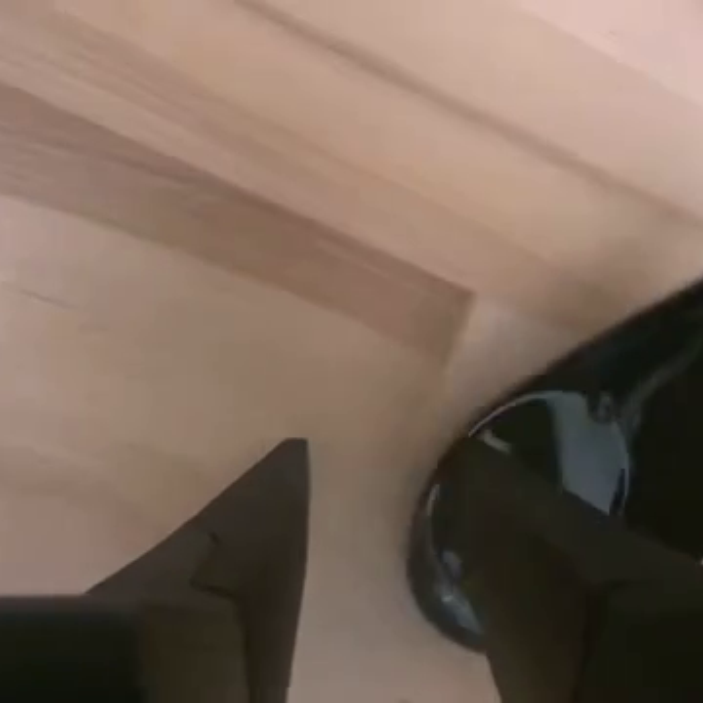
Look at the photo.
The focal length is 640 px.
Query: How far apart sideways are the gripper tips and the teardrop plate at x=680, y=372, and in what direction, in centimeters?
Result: right 4.0
